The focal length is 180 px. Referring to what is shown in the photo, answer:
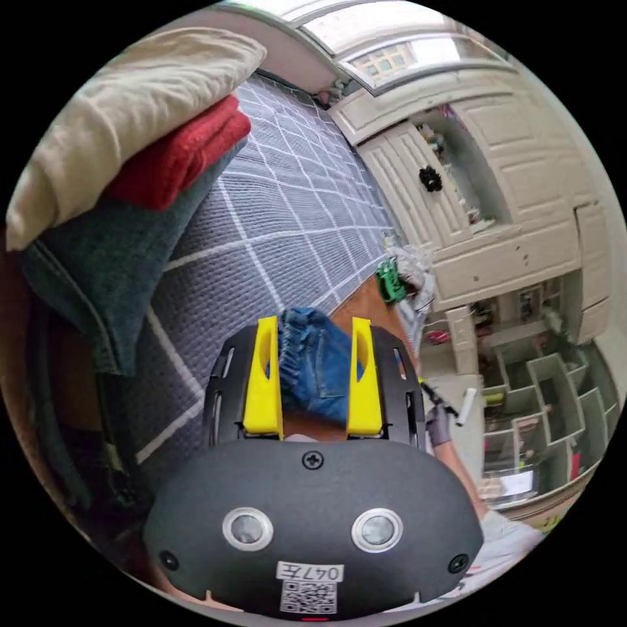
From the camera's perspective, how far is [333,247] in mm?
752

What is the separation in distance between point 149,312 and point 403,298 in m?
1.464

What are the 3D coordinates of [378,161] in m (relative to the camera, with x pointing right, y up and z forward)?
(0.680, 1.670, 1.460)

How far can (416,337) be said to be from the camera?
148.9 centimetres

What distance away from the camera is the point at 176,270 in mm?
278

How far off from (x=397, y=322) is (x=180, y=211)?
1.199 metres

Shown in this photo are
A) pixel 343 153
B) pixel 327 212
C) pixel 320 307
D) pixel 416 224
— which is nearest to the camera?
pixel 320 307

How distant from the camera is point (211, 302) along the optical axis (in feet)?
1.064

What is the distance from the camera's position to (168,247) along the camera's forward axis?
0.167 m

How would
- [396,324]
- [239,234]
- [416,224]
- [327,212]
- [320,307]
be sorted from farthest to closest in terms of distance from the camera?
1. [416,224]
2. [396,324]
3. [327,212]
4. [320,307]
5. [239,234]

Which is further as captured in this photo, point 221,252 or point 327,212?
point 327,212

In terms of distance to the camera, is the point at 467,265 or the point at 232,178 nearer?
the point at 232,178

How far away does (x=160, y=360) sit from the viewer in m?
0.225

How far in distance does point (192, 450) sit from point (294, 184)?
36.09 inches

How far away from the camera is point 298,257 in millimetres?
551

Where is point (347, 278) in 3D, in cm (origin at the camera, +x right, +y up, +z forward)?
(14.1, 17.3, 77.7)

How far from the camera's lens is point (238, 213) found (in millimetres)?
409

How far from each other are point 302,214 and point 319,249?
157 mm

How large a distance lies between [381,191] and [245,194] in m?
1.806

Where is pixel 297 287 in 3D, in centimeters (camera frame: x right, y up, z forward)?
(-4.9, 8.9, 51.5)

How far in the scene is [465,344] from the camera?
1866 millimetres

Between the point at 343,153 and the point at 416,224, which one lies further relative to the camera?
the point at 416,224

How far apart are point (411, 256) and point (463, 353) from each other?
1.659m
